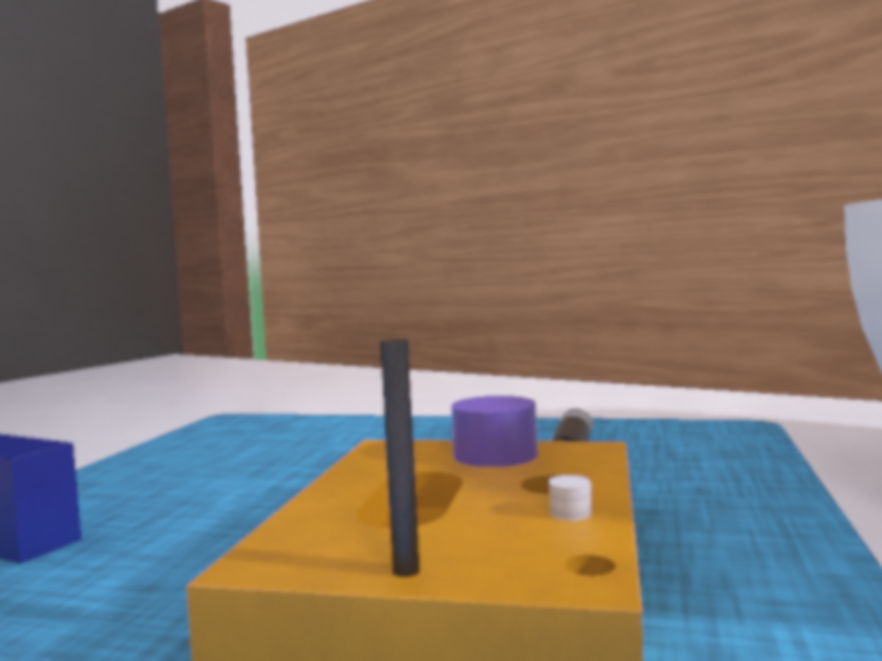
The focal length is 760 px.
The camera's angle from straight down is 84°.
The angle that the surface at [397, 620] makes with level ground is 90°.
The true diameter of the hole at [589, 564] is 14 millimetres.
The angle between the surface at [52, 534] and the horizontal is 90°.
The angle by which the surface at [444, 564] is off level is 0°.
